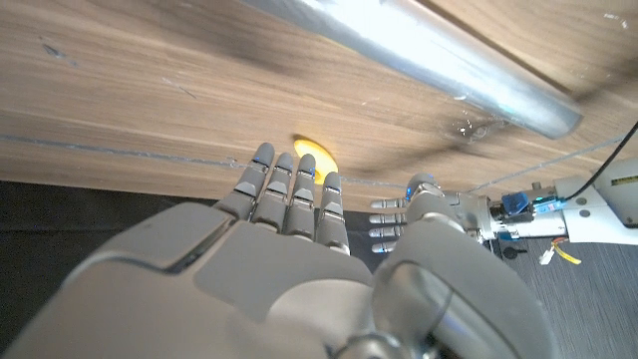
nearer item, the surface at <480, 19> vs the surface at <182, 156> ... The surface at <480, 19>
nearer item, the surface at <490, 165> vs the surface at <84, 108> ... The surface at <84, 108>
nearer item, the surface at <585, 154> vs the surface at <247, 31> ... The surface at <247, 31>
